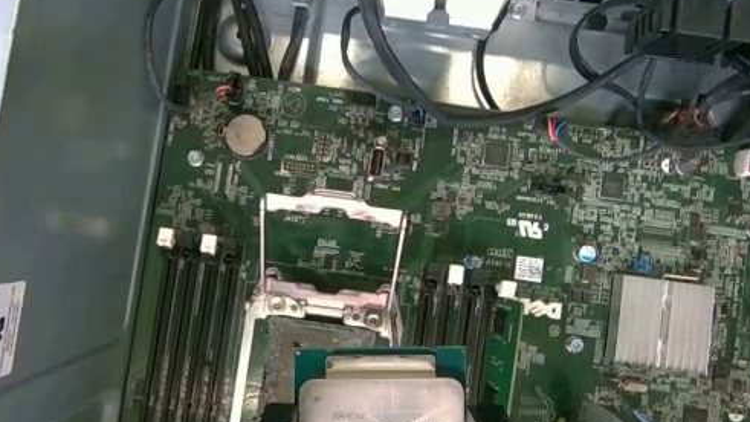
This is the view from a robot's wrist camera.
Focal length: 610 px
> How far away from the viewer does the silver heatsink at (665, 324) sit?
28.0 cm
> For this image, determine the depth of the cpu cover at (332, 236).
29.5 cm
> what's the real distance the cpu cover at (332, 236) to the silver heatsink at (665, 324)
16.1 cm
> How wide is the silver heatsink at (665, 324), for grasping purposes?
4.7 cm
